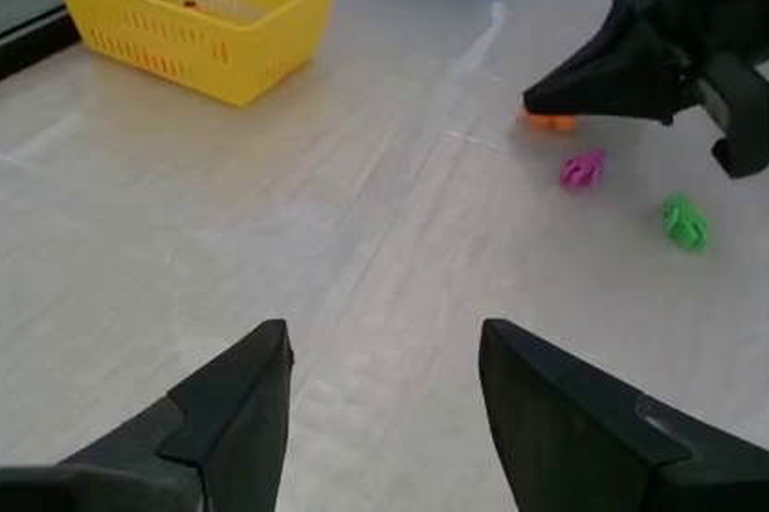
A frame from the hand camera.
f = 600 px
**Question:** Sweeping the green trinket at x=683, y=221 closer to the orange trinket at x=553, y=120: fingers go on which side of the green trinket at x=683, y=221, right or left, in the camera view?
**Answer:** right

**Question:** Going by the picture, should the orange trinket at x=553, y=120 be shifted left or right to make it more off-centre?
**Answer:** right

